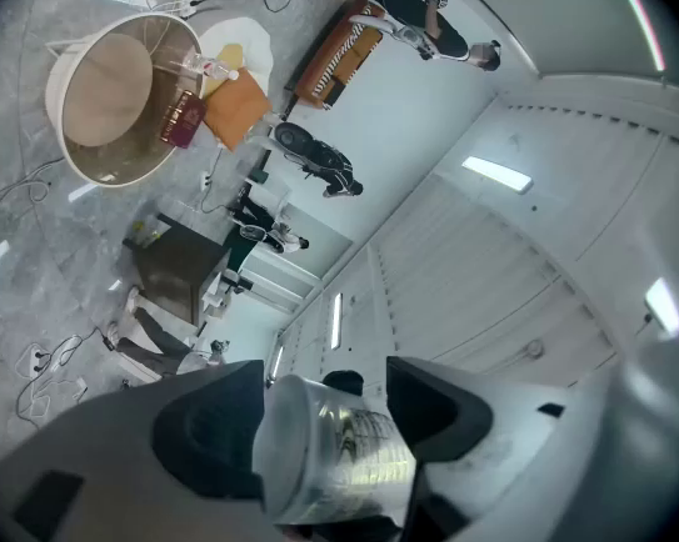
In this image, the depth of the point at (219, 325) is roughly 5.40 m.
In this image, the depth of the point at (335, 234) is roughly 4.20 m.
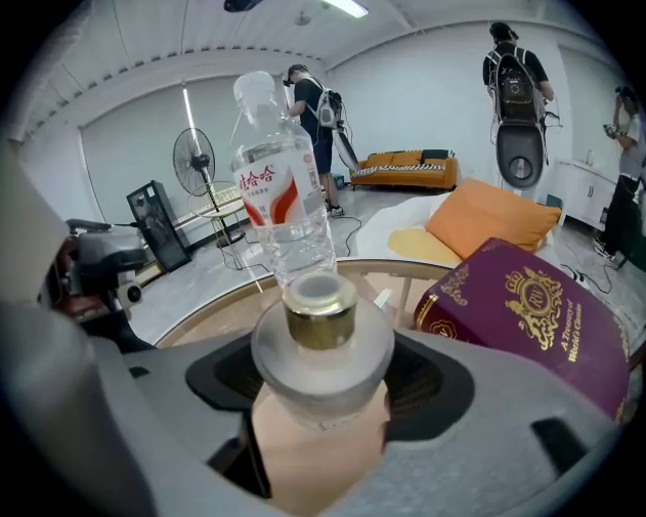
In this image, the depth of the point at (363, 163) is roughly 2.76 m.
In this image, the depth of the point at (358, 197) is roughly 2.43 m.
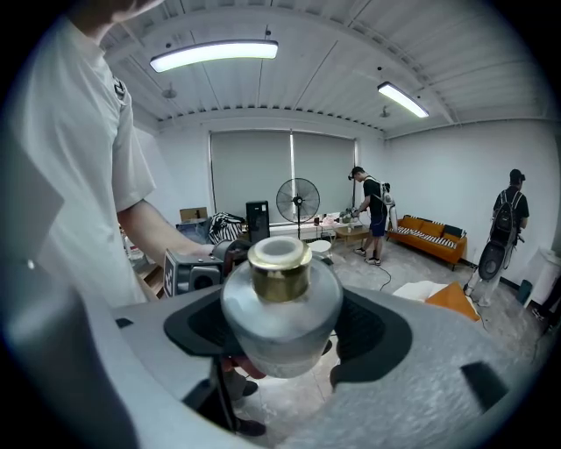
In this image, the depth of the point at (266, 139) is roughly 2.65 m.
In this image, the depth of the point at (266, 131) is roughly 2.61 m.
